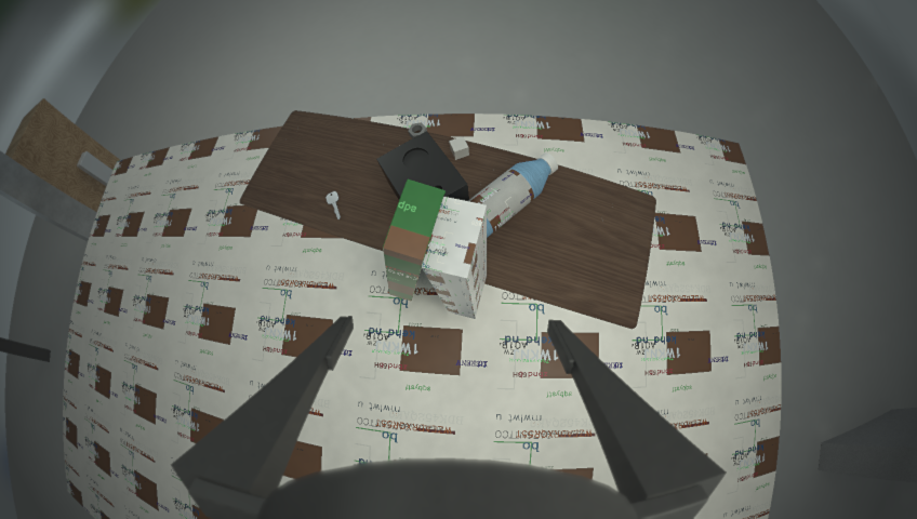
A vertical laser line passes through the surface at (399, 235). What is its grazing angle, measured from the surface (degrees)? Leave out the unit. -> 76
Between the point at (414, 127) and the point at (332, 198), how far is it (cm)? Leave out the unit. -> 17
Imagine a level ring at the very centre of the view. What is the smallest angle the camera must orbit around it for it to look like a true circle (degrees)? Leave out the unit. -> 19
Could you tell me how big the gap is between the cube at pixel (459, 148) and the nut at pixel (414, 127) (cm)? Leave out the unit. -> 5
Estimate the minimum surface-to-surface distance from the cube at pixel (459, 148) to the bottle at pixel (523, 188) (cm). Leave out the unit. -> 7
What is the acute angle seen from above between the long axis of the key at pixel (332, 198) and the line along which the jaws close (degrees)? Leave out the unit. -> 66
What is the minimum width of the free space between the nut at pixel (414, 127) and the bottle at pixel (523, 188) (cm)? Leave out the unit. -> 15
